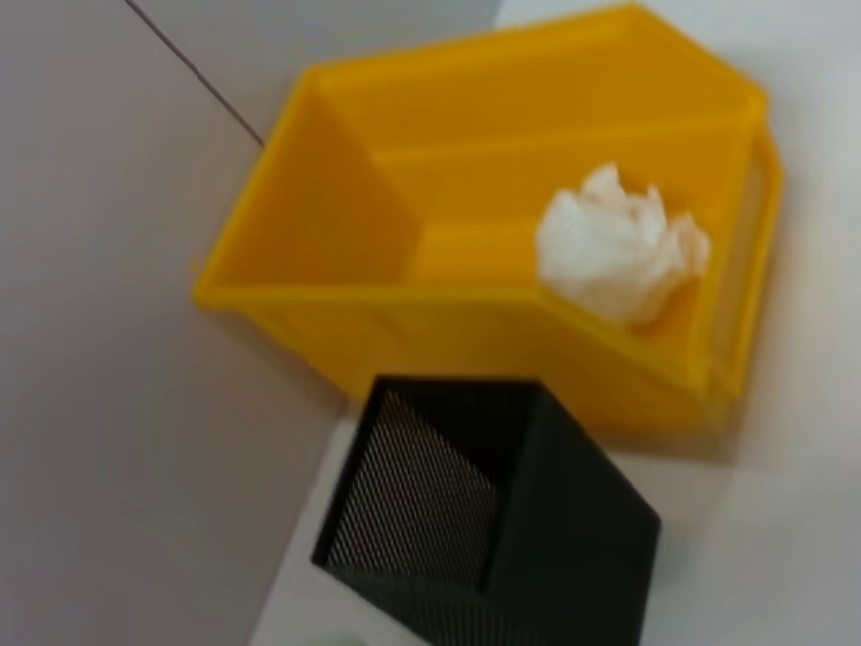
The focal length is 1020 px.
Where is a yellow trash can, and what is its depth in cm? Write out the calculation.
Position in the image: (316, 215)
Edges: (256, 163), (770, 243)
Apparent span = √((770 − 256)² + (243 − 163)²) = 520 px
True span ≈ 23.4 cm
Distance = focal length × true span ÷ apparent span = 1020 × 23.4 ÷ 520 = 45.9 cm
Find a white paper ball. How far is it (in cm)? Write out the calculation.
Position in the image: (622, 251)
Edges: (549, 204), (679, 286)
Apparent span = √((679 − 549)² + (286 − 204)²) = 154 px
True span ≈ 6.7 cm
Distance = focal length × true span ÷ apparent span = 1020 × 6.7 ÷ 154 = 44.4 cm
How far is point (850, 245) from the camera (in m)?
0.432
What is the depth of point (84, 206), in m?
0.419
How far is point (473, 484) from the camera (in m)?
0.419
